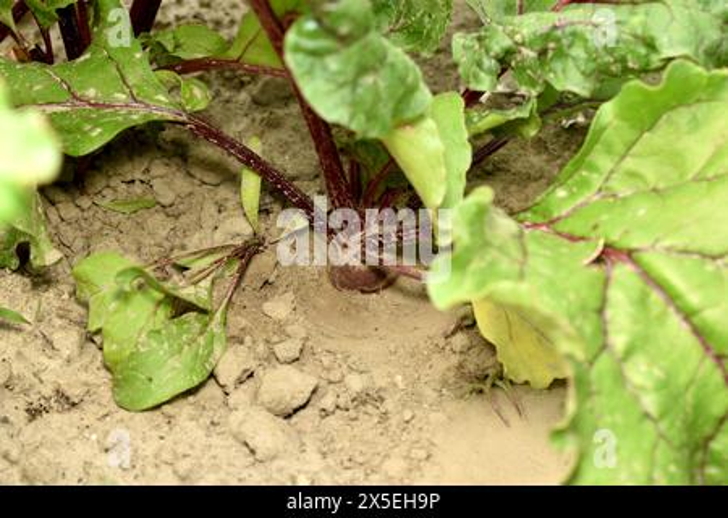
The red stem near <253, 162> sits fifty-eight centimetres from the camera.
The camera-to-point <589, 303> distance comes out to forty-seven centimetres.
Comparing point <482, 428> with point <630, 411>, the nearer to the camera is point <630, 411>.
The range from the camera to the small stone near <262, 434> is fifty-two centimetres.
